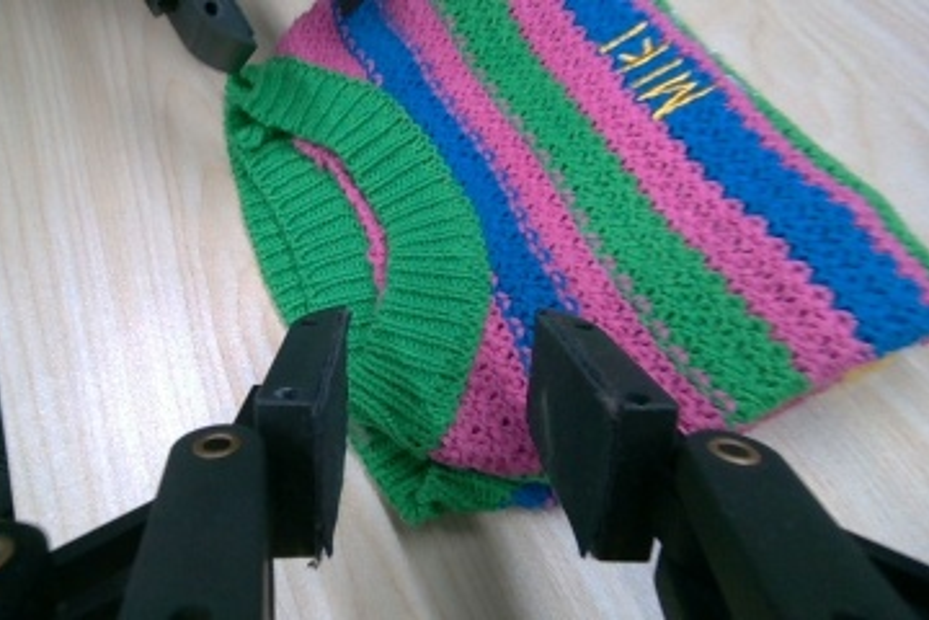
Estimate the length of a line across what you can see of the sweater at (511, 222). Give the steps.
Physical size ≈ 13.0 cm
Edge pixels: (281, 316), (778, 113)
Size in pixels = √((778 − 281)² + (316 − 113)²) = 537 px
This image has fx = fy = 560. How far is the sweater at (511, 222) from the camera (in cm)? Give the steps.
Depth = focal length × physical size ÷ size in pixels = 560 × 13.0 ÷ 537 = 13.6 cm
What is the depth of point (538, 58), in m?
0.155
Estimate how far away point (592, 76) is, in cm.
14.9
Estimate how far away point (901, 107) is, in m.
0.162
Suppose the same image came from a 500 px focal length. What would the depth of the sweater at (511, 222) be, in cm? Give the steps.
Depth = focal length × physical size ÷ size in pixels = 500 × 13.0 ÷ 537 = 12.1 cm
